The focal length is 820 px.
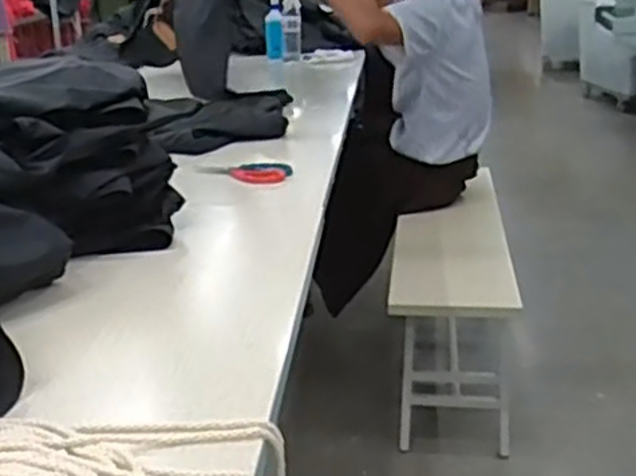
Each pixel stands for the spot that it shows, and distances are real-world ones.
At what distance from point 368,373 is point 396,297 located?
0.51 metres

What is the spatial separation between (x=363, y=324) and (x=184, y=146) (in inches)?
36.29

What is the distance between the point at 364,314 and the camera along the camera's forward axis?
2341 mm

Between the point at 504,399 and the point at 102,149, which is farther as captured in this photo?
the point at 504,399

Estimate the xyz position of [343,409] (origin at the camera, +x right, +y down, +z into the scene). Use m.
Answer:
(0.064, 0.434, 2.064)

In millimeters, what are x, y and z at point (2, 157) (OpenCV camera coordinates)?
(-379, -97, 972)

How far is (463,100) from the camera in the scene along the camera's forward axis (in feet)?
7.03

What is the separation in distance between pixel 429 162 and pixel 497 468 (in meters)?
0.80

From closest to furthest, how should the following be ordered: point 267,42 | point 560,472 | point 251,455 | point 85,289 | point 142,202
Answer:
point 251,455, point 85,289, point 142,202, point 560,472, point 267,42

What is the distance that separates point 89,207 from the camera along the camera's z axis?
1093mm

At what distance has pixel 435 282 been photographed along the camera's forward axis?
1827 mm

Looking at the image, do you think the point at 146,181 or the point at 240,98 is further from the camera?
the point at 240,98

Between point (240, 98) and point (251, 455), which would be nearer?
point (251, 455)

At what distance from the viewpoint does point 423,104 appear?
82.30 inches

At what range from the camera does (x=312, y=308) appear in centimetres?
252.0

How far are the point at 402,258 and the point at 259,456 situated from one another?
49.62 inches

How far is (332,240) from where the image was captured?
2357 millimetres

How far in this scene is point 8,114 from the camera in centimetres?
105.4

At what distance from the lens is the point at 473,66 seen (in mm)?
2141

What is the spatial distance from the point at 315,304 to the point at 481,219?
2.000 feet

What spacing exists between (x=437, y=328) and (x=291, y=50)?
3.381 feet

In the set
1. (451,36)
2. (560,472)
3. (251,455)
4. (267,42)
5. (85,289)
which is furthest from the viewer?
(267,42)

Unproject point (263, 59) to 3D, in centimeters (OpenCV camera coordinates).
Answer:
(-19.1, -62.3, 284.3)
